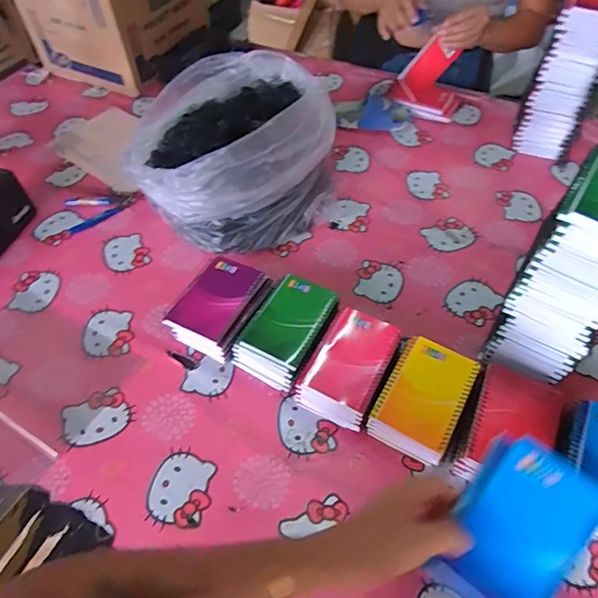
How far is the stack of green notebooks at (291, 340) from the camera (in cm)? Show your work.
Opposite edges: (312, 282), (255, 377)
Real span ≈ 15.1 cm
Apparent span = √((312 − 255)² + (377 − 282)²) = 111 px
Focal length ≈ 470 px
Distance from the camera = focal length × real span ÷ apparent span = 470 × 15.1 ÷ 111 = 63.9 cm
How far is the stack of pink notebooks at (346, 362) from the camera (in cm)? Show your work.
Opposite edges: (369, 316), (322, 418)
Real span ≈ 14.5 cm
Apparent span = √((369 − 322)² + (418 − 316)²) = 112 px
Distance from the camera = focal length × real span ÷ apparent span = 470 × 14.5 ÷ 112 = 60.8 cm
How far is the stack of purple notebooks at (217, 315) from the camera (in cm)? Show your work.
Opposite edges: (242, 264), (189, 347)
Real span ≈ 14.0 cm
Apparent span = √((242 − 189)² + (347 − 264)²) = 98 px
Distance from the camera = focal length × real span ÷ apparent span = 470 × 14.0 ÷ 98 = 67.1 cm
